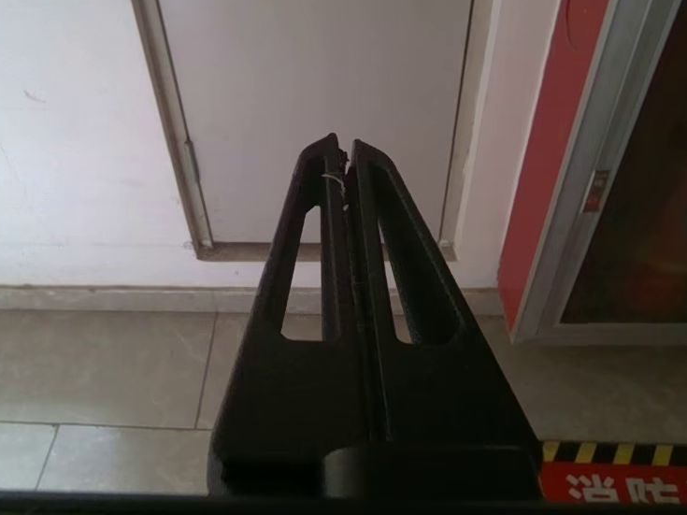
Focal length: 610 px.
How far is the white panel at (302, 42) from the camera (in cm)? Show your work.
Actual size ≈ 49.6 cm
Edges: (168, 42), (465, 42)
Apparent size = 465 - 168 = 297 px
Distance from the camera = focal length × actual size / apparent size = 610 × 49.6 / 297 = 101.9 cm
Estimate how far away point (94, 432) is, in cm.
127.0
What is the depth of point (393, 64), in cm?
103.4
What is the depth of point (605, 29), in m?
0.748
